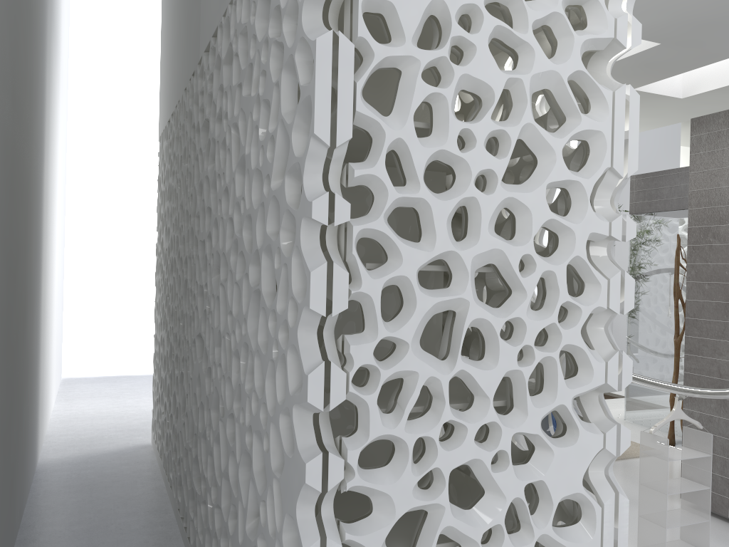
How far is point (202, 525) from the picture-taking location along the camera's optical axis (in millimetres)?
3476

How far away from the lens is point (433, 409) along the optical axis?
2045 mm

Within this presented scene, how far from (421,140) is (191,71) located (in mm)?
2787

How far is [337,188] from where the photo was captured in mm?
1944

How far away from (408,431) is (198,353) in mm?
2137

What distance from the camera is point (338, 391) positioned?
1.88m

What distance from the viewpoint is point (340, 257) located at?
1.94m

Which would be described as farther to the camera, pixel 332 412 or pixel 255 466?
pixel 332 412

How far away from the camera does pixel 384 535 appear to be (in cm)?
194

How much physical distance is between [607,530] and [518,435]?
26.6 inches

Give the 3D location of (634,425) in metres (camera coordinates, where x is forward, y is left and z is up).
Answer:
(7.13, -3.05, -1.72)

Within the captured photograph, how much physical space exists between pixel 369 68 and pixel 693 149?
363 centimetres

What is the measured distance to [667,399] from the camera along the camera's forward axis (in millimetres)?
6801

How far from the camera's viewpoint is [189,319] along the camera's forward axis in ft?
13.6

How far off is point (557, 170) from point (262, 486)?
1.57 m

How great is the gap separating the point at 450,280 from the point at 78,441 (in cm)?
563

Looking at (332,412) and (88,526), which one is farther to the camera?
(88,526)

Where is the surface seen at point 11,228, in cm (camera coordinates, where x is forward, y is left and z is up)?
(357, 200, 25)

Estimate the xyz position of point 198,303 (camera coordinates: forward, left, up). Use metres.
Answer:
(3.80, 1.00, -0.18)

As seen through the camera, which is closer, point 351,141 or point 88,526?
point 351,141

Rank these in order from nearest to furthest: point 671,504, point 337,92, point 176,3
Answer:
point 337,92
point 671,504
point 176,3

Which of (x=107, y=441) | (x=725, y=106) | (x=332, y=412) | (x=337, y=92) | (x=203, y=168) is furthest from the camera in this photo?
(x=725, y=106)

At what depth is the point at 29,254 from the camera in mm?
4595
